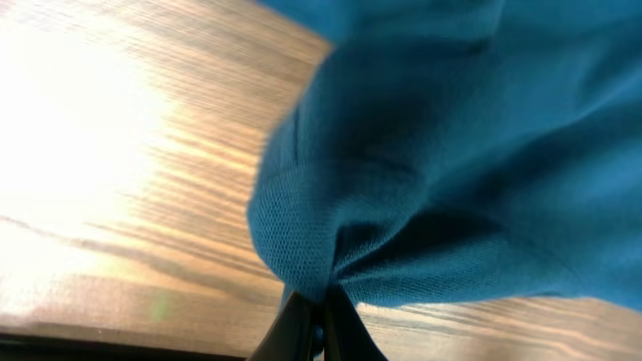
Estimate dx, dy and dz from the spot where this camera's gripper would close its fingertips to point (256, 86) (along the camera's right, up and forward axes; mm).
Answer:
(-35, 85, 82)

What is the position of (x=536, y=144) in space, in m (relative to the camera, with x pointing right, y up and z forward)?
(0.143, 0.024, 0.216)

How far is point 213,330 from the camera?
0.941 feet

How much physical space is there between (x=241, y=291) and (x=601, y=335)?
45.6 centimetres

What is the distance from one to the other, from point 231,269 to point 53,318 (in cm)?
14.5

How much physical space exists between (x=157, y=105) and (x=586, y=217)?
31.0 cm

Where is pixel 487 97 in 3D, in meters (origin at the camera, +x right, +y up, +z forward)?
(0.096, 0.048, 0.188)

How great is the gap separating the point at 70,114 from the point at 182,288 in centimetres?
14.6

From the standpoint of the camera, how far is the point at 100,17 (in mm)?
149

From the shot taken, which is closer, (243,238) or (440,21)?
(440,21)

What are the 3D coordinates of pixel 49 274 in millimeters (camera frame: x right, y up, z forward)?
(-191, -65, 226)

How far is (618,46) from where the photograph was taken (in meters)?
0.19

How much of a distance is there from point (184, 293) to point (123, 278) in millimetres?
45

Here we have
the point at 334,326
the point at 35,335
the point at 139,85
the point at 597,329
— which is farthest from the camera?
the point at 597,329

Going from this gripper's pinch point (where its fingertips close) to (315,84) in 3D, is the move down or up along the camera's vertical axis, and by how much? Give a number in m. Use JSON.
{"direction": "up", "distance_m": 0.086}

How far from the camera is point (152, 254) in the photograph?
0.23 metres

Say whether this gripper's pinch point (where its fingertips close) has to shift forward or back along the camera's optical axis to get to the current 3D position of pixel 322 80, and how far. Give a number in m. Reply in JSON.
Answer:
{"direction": "forward", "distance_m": 0.078}

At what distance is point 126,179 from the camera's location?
196mm

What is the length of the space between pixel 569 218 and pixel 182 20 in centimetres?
29.2

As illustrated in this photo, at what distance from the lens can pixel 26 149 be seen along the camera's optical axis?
0.18 m

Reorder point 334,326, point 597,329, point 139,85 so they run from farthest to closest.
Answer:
1. point 597,329
2. point 139,85
3. point 334,326

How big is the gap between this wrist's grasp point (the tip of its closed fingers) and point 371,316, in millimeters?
239

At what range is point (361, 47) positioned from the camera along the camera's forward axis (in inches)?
6.69

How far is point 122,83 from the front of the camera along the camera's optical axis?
0.17 meters

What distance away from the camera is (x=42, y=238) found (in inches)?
8.24

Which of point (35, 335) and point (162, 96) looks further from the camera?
point (35, 335)

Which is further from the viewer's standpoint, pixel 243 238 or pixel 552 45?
pixel 243 238
